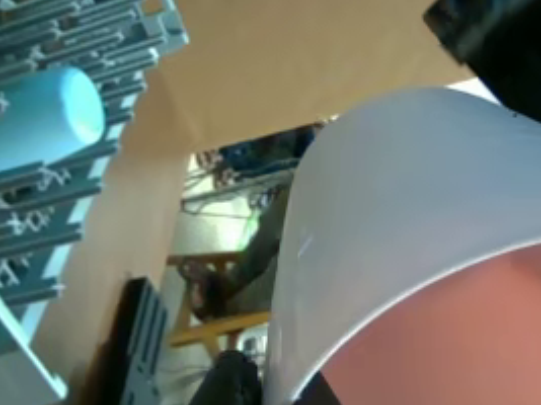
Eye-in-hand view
Out of pixel (118, 84) and pixel (329, 73), closest to the camera is pixel (118, 84).
As far as I can tell, pixel (197, 104) is 985 millimeters from the camera.
The photo places pixel (37, 365) at a depth of 362 millimeters.
As the crow flies, pixel (329, 73) to pixel (197, 104) is 202 millimeters.
Along the optical axis, pixel (142, 49) is offset behind pixel (51, 3) by 101 millimeters.
In camera coordinates, pixel (96, 201) has a depth of 680 millimeters.
distance from pixel (118, 84) to pixel (37, 365) is roughly 336 millimeters
